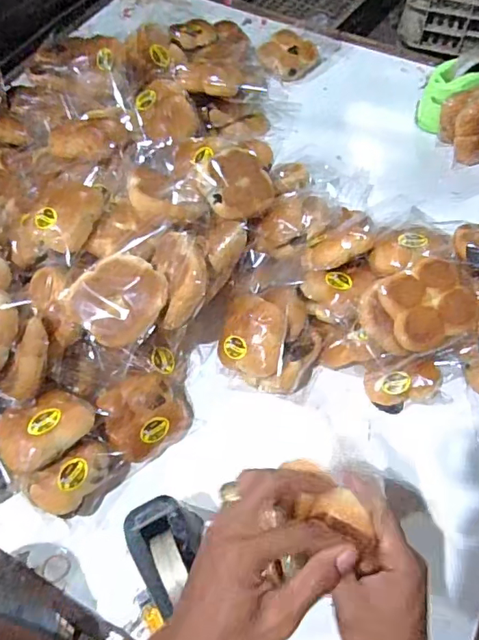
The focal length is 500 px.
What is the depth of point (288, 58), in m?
1.055
